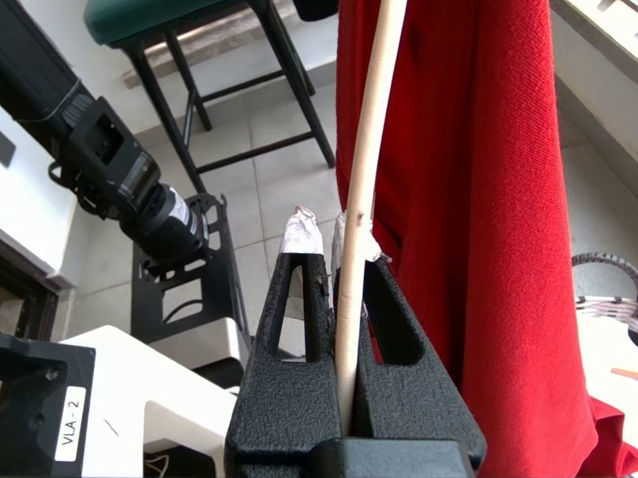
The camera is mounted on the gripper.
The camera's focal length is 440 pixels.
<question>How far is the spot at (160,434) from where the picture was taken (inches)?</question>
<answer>Its depth is about 14.0 in.</answer>
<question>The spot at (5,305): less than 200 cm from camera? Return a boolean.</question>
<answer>true</answer>
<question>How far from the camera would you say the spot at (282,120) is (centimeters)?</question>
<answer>That's 149.3 cm.</answer>
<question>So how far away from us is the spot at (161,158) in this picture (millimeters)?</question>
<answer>The depth is 1591 mm.</answer>
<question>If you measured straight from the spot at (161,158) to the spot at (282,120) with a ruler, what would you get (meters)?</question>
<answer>About 0.474 m.</answer>
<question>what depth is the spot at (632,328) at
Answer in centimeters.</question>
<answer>Looks like 56.7 cm.</answer>
